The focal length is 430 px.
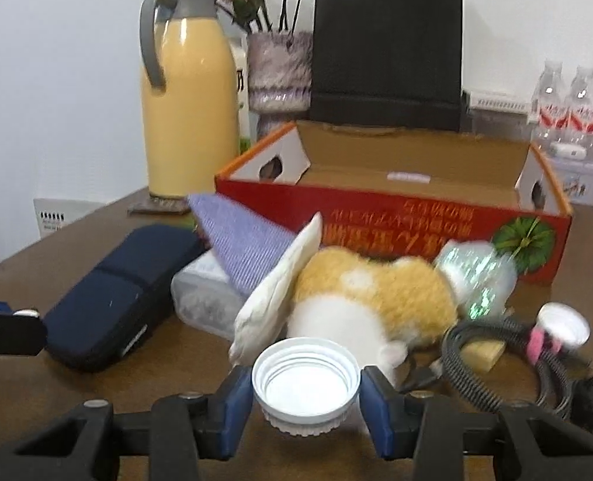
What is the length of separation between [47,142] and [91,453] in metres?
1.319

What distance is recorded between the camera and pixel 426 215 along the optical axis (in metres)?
0.353

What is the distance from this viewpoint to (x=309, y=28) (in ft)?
2.543

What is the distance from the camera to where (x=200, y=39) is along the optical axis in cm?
52.7

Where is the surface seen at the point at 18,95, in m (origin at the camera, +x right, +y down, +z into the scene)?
(-0.860, -0.465, 1.102)

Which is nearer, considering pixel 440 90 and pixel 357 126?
pixel 440 90

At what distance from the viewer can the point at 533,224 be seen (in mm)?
322

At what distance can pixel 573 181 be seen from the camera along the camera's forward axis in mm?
580

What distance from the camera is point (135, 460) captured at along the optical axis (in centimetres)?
18.1

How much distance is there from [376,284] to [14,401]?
23.7 cm

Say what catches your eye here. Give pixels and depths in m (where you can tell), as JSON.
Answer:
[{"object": "orange-and-white plush toy", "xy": [368, 296], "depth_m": 0.238}, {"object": "open red cardboard box", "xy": [427, 223], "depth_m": 0.356}, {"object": "coiled black braided cable", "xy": [503, 353]}, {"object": "larger white threaded plastic cap", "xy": [305, 388], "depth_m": 0.140}]

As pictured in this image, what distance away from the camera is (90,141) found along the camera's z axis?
41.90 inches

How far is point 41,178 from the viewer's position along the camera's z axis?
3.895 feet

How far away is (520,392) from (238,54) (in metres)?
0.677

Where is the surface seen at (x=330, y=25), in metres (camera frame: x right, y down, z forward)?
(0.054, -0.360, 0.663)

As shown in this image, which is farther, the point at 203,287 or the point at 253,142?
the point at 253,142

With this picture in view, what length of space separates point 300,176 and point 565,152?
417mm

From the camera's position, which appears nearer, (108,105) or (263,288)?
(263,288)
